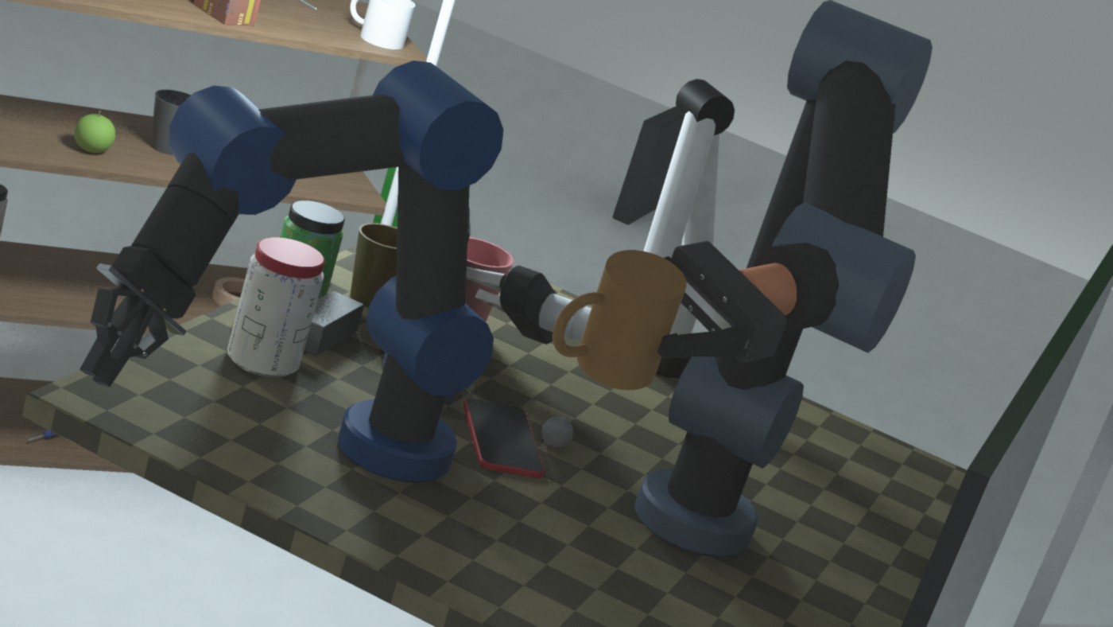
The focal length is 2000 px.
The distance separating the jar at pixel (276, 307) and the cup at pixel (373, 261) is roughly 1.0 feet.
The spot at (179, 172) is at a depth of 6.5 feet.
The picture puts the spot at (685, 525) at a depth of 7.1 feet.
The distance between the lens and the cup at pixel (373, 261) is 8.2 feet.
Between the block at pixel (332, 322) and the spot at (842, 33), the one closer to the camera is the spot at (842, 33).
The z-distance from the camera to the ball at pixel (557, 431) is 7.5 feet.
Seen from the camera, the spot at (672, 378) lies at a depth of 8.6 feet.
